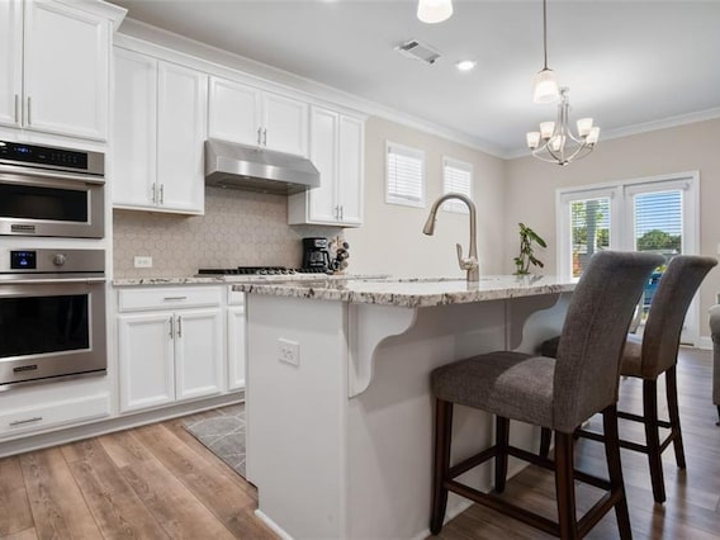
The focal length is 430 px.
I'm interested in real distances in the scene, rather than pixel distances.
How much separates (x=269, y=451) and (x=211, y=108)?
101 inches

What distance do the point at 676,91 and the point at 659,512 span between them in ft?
14.3

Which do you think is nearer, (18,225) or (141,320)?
(18,225)

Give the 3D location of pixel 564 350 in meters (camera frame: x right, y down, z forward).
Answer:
(0.58, 0.23, 1.25)

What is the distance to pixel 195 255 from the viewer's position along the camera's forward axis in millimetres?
3487

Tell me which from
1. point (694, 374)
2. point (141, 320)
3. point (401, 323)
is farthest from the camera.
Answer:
point (694, 374)

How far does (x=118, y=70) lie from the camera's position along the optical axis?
9.22 feet

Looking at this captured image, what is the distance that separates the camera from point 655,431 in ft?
6.00

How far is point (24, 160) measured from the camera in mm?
2267

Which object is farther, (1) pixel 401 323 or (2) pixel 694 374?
(2) pixel 694 374

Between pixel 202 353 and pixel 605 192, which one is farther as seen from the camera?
pixel 605 192

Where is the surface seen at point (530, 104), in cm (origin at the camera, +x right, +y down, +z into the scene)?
(185, -180, 478)

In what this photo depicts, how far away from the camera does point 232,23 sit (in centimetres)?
308

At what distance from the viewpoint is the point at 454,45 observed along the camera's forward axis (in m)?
3.44

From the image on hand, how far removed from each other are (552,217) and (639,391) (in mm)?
3428

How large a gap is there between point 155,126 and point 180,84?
37 cm

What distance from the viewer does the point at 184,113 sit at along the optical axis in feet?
10.1

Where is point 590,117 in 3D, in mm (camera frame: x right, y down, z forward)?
(2720, -1809, 5225)

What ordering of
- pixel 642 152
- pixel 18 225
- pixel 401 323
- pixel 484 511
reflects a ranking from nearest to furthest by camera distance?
pixel 401 323, pixel 484 511, pixel 18 225, pixel 642 152

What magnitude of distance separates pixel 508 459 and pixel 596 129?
9.96 ft

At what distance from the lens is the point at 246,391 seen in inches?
70.1

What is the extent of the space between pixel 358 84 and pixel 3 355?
353 cm

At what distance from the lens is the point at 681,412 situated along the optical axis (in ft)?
9.75
